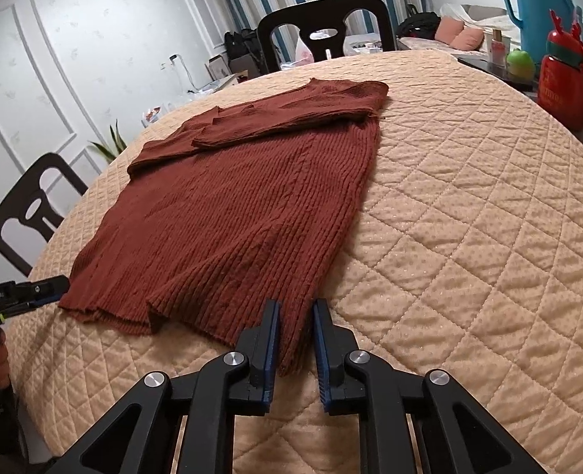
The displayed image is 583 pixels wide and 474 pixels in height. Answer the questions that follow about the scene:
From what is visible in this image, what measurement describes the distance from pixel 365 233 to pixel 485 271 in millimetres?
73

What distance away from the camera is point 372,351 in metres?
0.102

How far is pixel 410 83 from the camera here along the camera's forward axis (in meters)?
0.296

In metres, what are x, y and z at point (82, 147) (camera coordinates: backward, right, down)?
(-1.231, -1.383, -0.602)

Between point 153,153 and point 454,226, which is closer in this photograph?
point 454,226

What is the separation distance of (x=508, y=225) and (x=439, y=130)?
12.3cm

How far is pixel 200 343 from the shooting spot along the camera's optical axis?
0.132 meters

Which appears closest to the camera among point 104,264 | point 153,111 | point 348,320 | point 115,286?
point 348,320

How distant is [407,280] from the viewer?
12.0cm

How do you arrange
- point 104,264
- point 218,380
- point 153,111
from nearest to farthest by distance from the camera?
point 218,380 → point 104,264 → point 153,111

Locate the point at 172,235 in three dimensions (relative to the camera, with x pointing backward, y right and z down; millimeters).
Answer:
(-195, -96, -2)

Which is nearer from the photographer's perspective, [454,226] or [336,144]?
[454,226]

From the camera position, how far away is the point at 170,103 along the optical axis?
79.92 inches

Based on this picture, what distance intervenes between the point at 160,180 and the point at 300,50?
4.954ft

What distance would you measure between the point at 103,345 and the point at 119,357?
2.7 cm

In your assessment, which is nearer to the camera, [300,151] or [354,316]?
[354,316]

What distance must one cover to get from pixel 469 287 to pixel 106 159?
2008 millimetres

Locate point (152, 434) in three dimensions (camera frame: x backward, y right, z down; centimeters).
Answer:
(-4.5, -3.6, 5.0)

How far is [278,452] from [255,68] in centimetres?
406.7

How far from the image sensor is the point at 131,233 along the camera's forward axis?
222 millimetres

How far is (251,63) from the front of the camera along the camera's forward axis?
10.329 ft

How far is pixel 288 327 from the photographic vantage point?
11.3cm

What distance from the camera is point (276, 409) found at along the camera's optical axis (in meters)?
0.098
